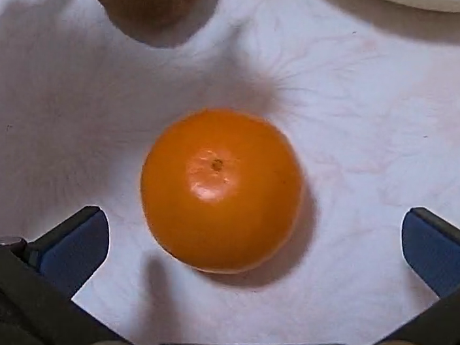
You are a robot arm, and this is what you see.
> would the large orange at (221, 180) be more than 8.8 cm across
No.
